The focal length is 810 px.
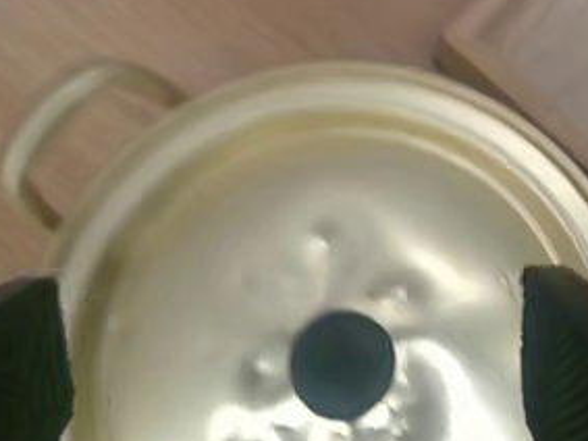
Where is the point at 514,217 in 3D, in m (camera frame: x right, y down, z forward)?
(0.061, -0.001, 0.222)

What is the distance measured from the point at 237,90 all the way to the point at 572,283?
13.8 cm

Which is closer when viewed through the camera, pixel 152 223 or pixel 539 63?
pixel 152 223

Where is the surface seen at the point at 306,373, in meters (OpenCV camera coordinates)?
(0.003, 0.034, 0.190)

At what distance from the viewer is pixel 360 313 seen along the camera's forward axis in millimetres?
197

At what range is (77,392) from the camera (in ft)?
0.727

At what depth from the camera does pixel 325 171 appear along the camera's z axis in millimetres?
228

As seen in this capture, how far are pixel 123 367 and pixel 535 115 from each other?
157 millimetres

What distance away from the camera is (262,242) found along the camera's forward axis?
0.224m

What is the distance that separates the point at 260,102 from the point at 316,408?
0.280 feet

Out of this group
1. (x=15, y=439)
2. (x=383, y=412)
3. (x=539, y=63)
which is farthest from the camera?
(x=539, y=63)

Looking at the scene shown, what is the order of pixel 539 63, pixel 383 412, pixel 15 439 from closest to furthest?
pixel 15 439 → pixel 383 412 → pixel 539 63

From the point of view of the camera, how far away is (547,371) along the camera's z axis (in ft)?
0.359

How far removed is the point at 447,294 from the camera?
0.714 feet

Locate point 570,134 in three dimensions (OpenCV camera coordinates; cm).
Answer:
(9.7, -3.0, 27.4)

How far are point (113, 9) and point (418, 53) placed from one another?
11.9cm

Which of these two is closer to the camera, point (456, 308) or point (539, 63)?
point (456, 308)

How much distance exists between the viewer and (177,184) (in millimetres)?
226

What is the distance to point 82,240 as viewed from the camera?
0.224m

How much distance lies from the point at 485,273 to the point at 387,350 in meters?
0.040

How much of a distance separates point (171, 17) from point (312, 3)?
0.055 meters

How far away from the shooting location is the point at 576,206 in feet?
0.719
